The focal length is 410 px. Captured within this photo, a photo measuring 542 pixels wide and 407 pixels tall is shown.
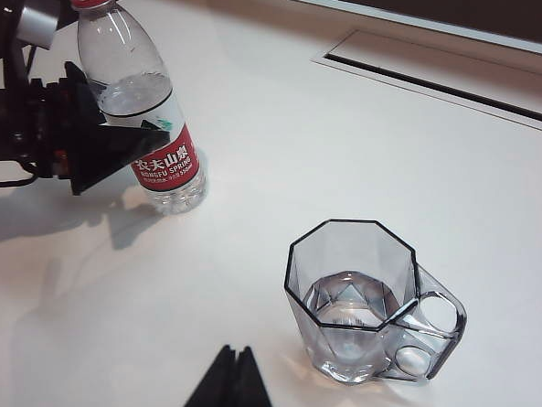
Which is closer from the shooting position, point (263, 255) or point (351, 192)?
point (263, 255)

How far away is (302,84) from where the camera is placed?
1.922 ft

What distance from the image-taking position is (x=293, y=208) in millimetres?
428

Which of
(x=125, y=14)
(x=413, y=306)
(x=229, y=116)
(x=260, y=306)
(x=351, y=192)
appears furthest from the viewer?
(x=229, y=116)

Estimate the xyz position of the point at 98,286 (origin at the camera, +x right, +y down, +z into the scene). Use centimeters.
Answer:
(-16.1, 7.8, 39.3)

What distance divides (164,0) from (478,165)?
2.369 feet

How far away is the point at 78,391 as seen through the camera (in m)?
0.329

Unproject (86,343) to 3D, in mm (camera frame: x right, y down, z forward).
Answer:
(-156, 118, 355)

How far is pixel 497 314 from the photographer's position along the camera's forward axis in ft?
1.074

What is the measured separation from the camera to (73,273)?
40.8 centimetres

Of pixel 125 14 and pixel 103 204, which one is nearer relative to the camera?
pixel 125 14

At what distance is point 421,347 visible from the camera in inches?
10.16

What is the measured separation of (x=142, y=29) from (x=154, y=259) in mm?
206

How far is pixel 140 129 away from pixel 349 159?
23.3cm

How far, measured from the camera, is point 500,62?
55.9 cm

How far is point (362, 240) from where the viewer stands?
289 millimetres

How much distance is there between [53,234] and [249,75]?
34.5cm

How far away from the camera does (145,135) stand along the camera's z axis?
13.58 inches

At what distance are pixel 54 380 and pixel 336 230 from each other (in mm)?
256

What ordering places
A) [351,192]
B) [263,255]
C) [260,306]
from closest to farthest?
[260,306], [263,255], [351,192]

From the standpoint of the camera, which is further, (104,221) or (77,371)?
(104,221)

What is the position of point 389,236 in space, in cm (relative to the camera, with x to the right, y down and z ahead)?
(7.8, 2.1, 27.0)

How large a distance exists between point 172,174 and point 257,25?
0.442 m
